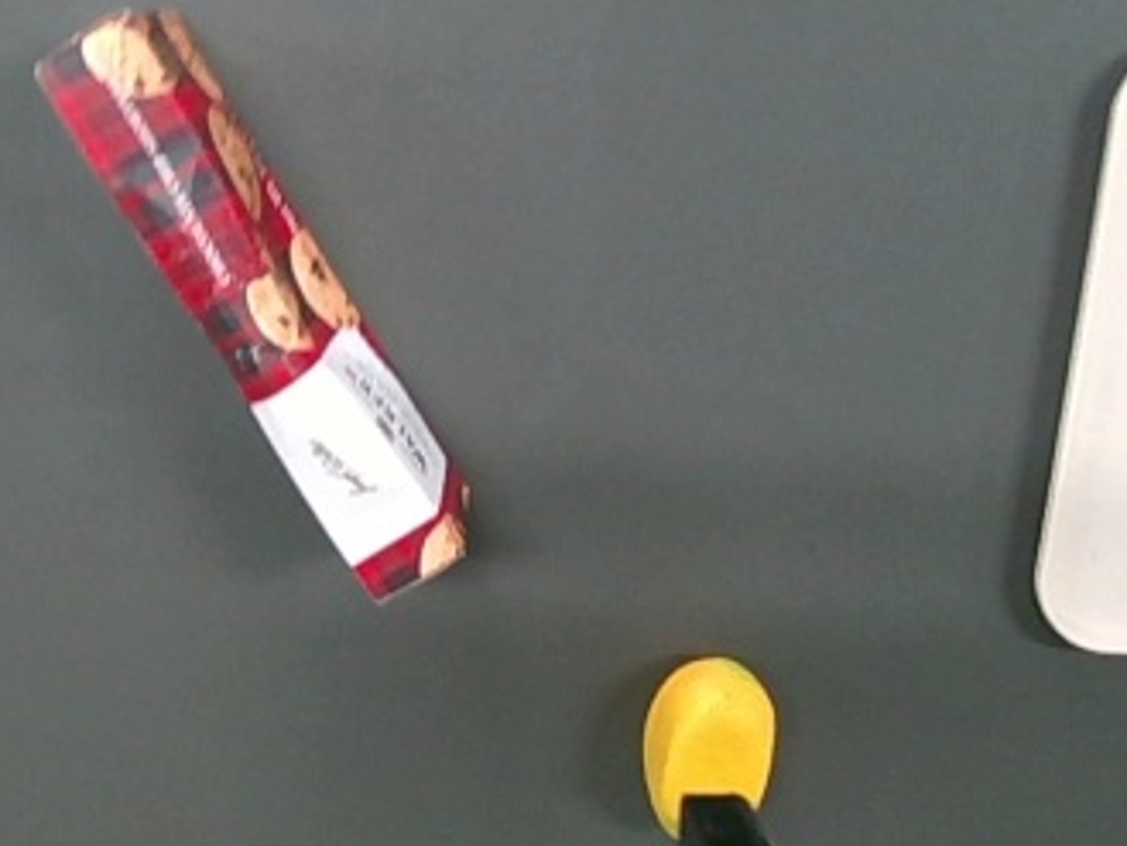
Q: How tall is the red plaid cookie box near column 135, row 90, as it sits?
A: 88 millimetres
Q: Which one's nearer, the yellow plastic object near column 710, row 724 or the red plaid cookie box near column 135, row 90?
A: The red plaid cookie box
